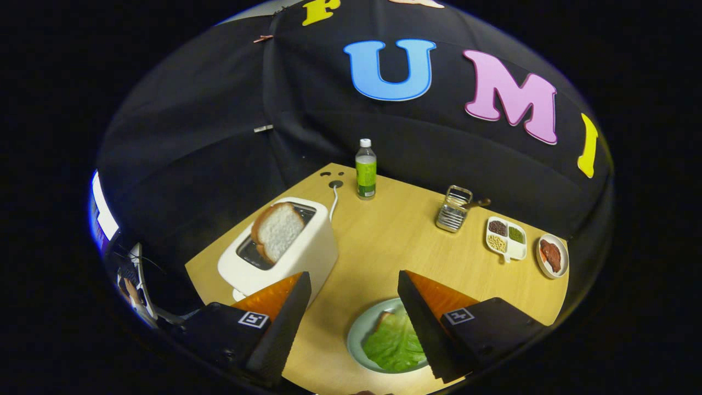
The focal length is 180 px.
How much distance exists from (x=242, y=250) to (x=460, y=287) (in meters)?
0.434

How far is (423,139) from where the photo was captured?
0.556 metres

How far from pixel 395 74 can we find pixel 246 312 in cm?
69.5

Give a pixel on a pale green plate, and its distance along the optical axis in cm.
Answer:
[358, 329], 24.1 cm

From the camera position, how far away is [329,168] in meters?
0.810

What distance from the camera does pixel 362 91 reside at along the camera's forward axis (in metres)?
0.535

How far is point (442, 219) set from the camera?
17.99 inches

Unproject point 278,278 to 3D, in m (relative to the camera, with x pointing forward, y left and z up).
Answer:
(0.193, 0.097, -0.105)

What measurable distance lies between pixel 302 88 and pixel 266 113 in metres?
0.236

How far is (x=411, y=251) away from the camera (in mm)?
411

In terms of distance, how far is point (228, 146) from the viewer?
633 millimetres

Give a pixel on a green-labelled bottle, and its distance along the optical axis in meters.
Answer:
(366,168), 0.509 meters

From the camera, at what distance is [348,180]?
703 millimetres

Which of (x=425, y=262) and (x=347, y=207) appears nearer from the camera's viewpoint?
(x=425, y=262)

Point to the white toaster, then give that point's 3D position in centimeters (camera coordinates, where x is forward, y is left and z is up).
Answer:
(306,252), at (24.5, 7.1, -7.8)

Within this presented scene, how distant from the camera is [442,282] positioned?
13.01 inches

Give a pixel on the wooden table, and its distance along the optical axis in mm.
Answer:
[384,241], 444 mm

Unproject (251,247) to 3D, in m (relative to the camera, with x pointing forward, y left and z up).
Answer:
(0.232, 0.158, -0.074)

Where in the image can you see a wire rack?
(453, 208)

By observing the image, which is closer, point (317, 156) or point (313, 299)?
point (313, 299)

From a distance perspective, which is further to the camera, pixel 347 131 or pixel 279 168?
pixel 279 168

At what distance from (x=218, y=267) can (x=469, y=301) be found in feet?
0.988
